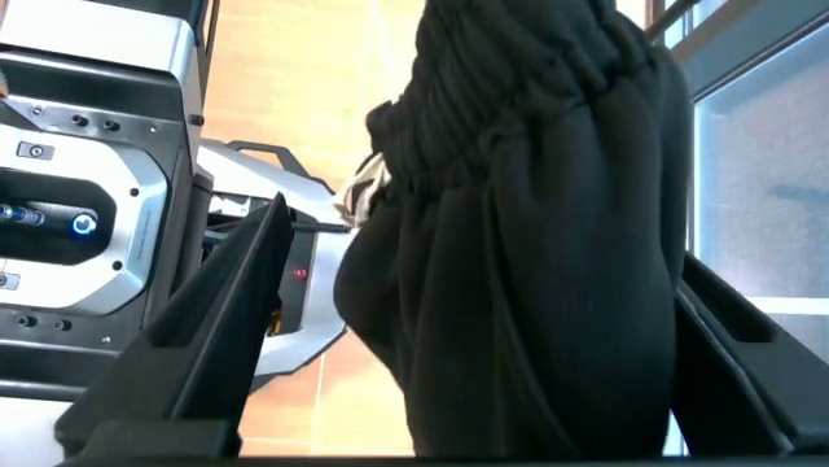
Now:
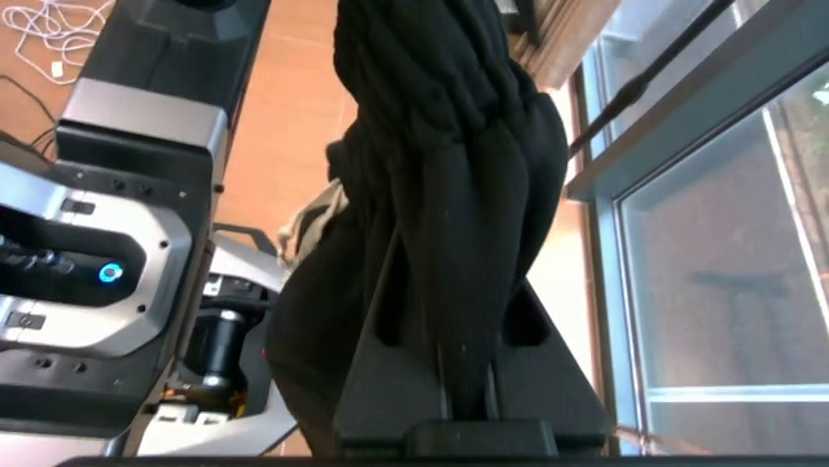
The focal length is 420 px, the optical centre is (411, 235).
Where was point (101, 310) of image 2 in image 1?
[76, 268]
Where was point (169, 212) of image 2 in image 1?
[137, 153]
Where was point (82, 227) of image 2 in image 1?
[41, 175]
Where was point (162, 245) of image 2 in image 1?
[133, 193]
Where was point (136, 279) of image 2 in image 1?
[109, 233]
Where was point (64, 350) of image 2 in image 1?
[44, 310]
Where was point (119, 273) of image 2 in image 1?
[93, 224]
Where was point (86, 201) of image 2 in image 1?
[43, 144]
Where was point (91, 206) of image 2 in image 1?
[50, 150]
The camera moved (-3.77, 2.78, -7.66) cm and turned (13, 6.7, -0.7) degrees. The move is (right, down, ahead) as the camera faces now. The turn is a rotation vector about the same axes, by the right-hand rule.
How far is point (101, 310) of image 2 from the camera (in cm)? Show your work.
In image 1: (76, 268)
Lens distortion: small
Corrected for the turn = (76, 268) rotated by (-13, -6.7, 0.7) degrees = (-34, 372)
Disparity in x = -34 - 101 = -135 px
Pixels from centre = -34 - 411 = -445 px
Depth = (focal length * move right - pixels from centre * move ahead) / disparity = (420 * (-3.77) - (-445) * (-7.66)) / (-135) = (-1583.4 - 3408.7) / (-135) = -4992.1 / (-135) = 37.0 cm
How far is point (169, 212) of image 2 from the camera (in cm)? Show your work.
In image 1: (137, 153)
Lens distortion: small
Corrected for the turn = (137, 153) rotated by (-13, -6.7, 0.7) degrees = (68, 243)
Disparity in x = 68 - 169 = -101 px
Pixels from centre = 68 - 411 = -343 px
Depth = (focal length * move right - pixels from centre * move ahead) / disparity = (420 * (-3.77) - (-343) * (-7.66)) / (-101) = (-1583.4 - 2627.38) / (-101) = -4210.78 / (-101) = 41.7 cm
